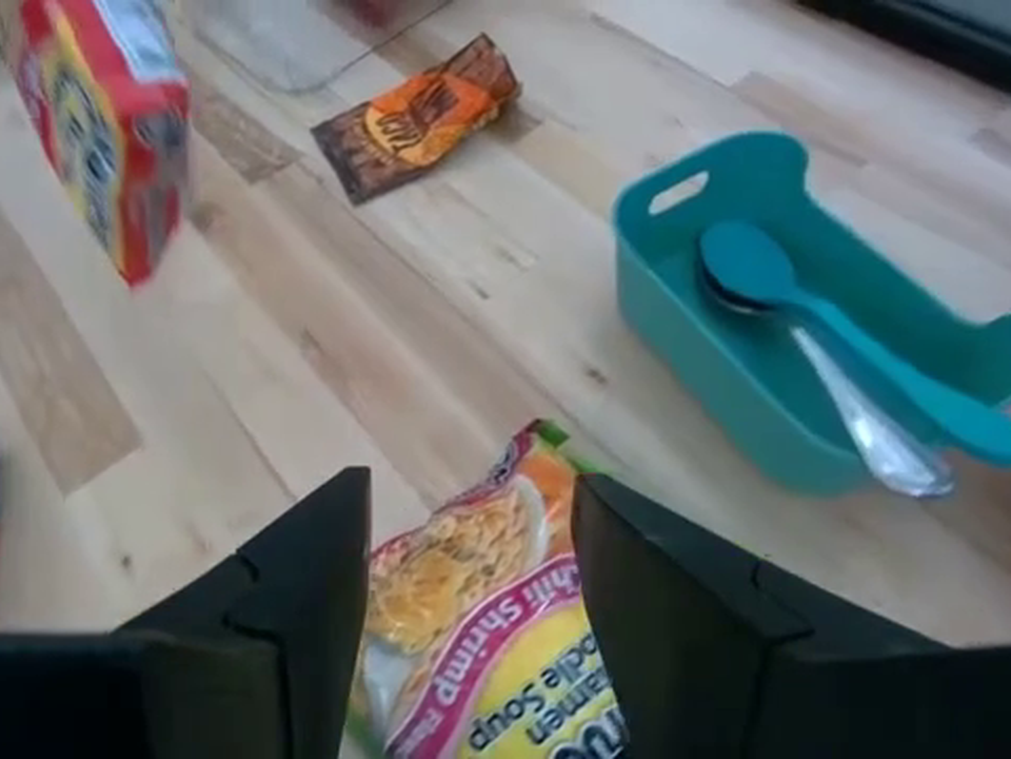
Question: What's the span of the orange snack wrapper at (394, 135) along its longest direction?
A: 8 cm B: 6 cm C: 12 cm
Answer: C: 12 cm

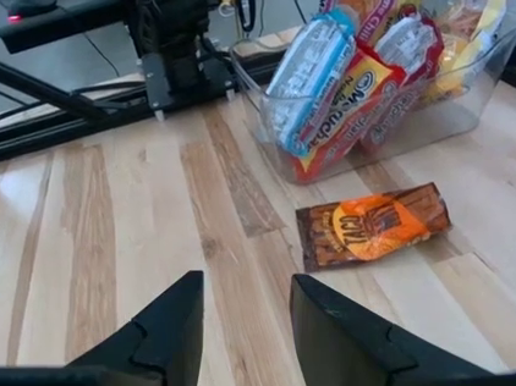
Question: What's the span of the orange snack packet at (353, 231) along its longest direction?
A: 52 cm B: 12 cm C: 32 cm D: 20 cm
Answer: B: 12 cm

